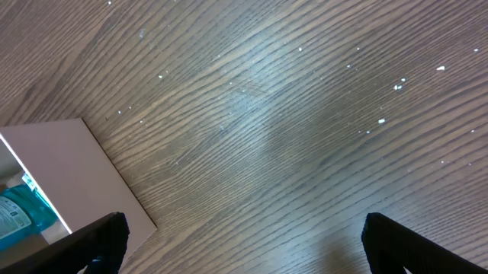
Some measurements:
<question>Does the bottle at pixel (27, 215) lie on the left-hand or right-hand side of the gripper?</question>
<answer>left</answer>
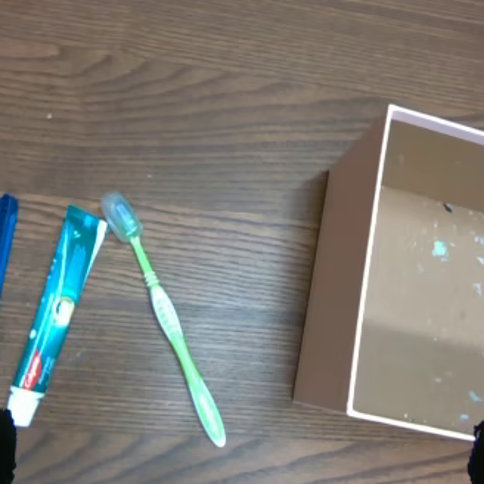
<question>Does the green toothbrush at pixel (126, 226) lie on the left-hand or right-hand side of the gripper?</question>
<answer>left</answer>
